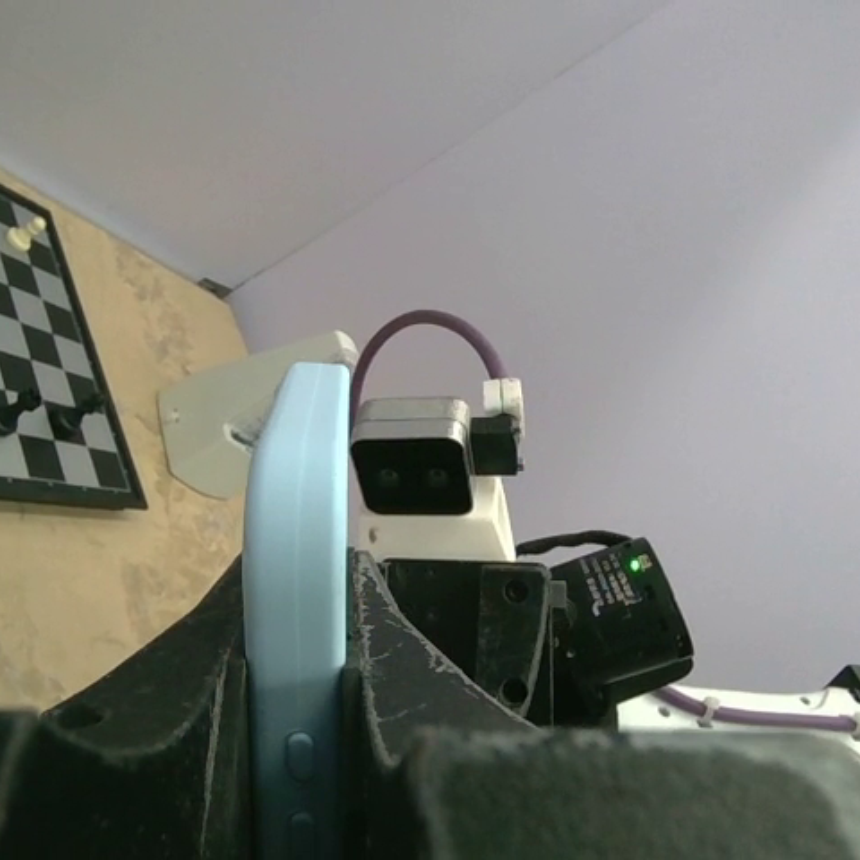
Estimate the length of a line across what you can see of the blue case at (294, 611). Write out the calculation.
Actual span ≈ 1.2 cm
Edges: (244, 611), (346, 612)
Span in the image = √((346 − 244)² + (612 − 611)²) = 102 px
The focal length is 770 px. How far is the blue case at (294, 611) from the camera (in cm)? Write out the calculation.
Depth = focal length × actual span ÷ span in the image = 770 × 1.2 ÷ 102 = 9.1 cm
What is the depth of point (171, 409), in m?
0.763
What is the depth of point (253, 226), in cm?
100.9
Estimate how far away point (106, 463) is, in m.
0.615
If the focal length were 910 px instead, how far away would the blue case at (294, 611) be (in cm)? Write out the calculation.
Depth = focal length × actual span ÷ span in the image = 910 × 1.2 ÷ 102 = 10.7 cm
